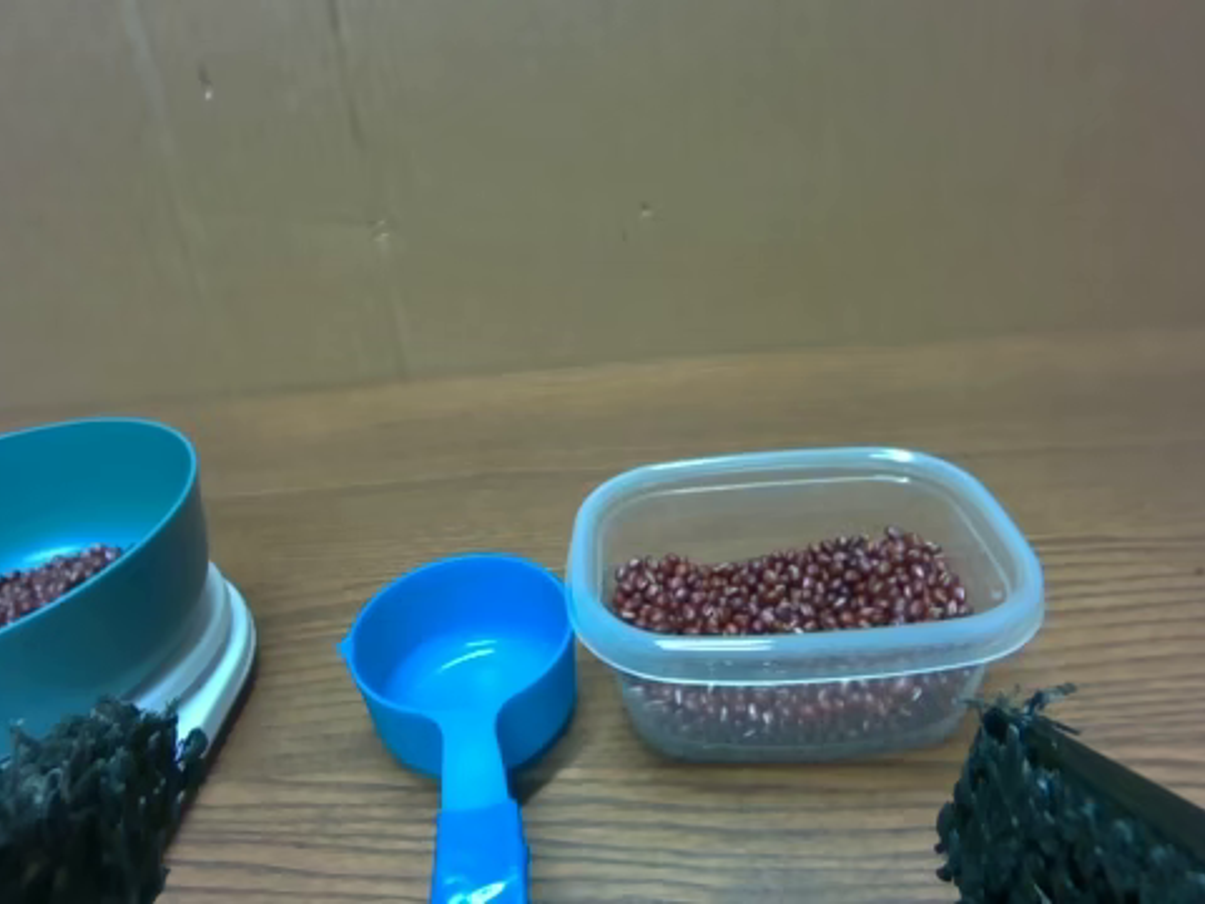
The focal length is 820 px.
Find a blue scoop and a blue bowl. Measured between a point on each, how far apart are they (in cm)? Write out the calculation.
Blue scoop: pixel (458, 644), depth ~ 35.3 cm
Blue bowl: pixel (43, 490), depth ~ 37.8 cm
Offset in the image plane ~ 20.8 cm
Depth offset = 37.8 - 35.3 = 2.5 cm
Total distance = sqrt(offset in the image plane**2 + depth offset**2) = sqrt(20.8**2 + 2.5**2) = 20.9 cm
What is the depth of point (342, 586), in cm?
41.4
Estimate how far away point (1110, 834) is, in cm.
7.0
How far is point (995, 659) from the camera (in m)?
0.243
